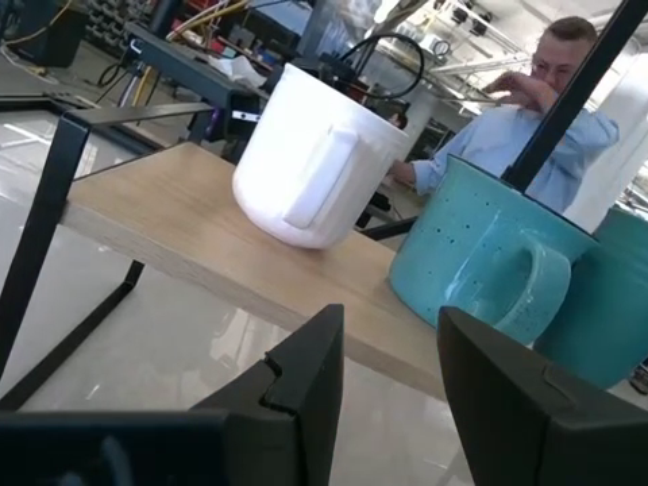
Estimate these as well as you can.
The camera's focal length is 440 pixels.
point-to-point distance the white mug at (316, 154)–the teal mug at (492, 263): 11.8 cm.
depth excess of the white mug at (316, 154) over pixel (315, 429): 16.7 cm.
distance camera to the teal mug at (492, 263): 24.6 cm.
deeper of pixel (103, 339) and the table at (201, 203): Pixel (103, 339).
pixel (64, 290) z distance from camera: 36.6 cm.
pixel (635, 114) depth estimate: 287.1 cm.
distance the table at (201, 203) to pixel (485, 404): 21.9 cm.
